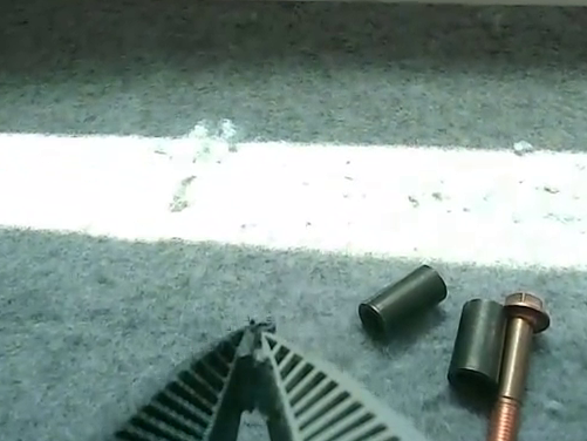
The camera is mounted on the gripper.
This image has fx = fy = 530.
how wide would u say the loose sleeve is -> about 0.6 inches
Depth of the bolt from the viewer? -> about 7.7 inches
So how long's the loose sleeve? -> about 1.5 inches
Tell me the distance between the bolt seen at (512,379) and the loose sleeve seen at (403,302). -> about 1.9 inches
